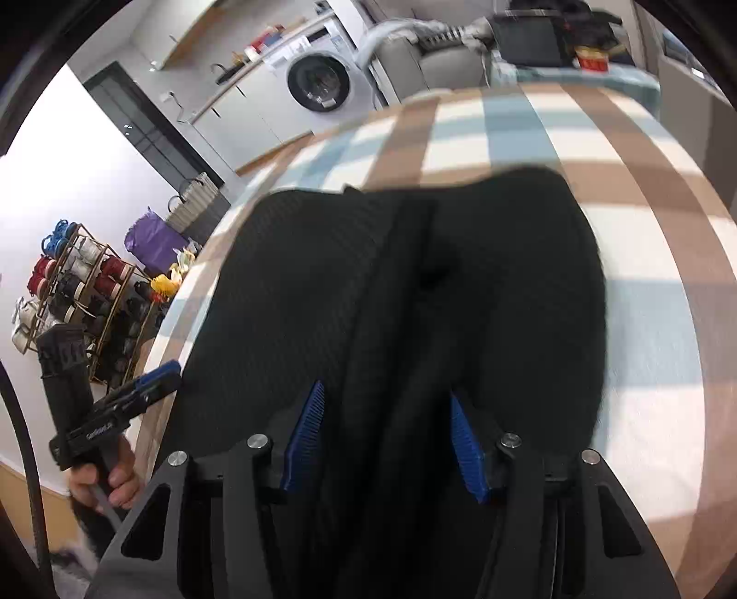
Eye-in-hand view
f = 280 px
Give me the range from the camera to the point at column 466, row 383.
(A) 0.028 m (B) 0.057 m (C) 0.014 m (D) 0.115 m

(D) 0.115 m

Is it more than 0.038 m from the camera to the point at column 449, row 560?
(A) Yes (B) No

(A) Yes

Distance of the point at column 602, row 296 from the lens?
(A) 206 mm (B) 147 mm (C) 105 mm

(C) 105 mm

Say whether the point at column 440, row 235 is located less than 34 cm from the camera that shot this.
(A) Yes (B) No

(A) Yes

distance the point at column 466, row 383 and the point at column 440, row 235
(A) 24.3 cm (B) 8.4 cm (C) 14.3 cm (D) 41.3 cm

(B) 8.4 cm

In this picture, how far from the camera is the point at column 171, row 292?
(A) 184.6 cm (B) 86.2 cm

(B) 86.2 cm

